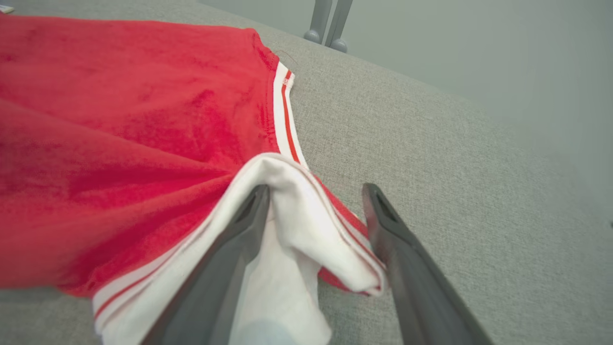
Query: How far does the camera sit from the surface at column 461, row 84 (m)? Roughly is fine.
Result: approx. 0.56 m
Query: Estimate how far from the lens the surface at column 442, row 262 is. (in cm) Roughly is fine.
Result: approx. 15 cm
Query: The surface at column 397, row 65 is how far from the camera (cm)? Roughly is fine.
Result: approx. 57 cm
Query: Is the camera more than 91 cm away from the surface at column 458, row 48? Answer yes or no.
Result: no
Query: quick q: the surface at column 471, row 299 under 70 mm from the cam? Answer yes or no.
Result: no
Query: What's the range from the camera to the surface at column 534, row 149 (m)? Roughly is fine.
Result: approx. 0.27 m
